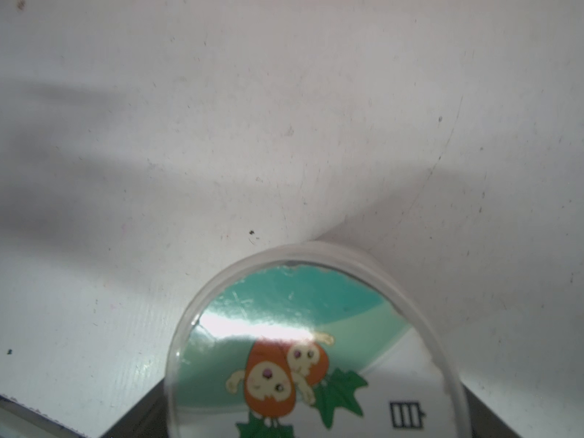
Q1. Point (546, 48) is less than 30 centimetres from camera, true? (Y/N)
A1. Y

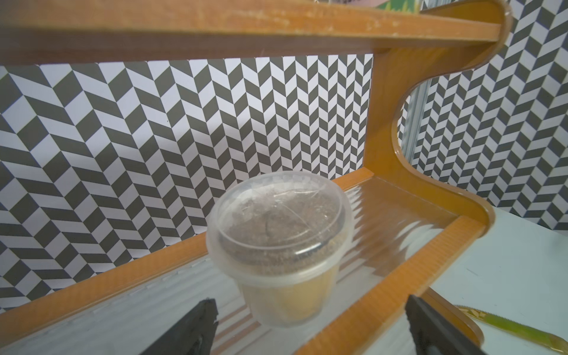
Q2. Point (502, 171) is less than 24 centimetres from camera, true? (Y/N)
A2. N

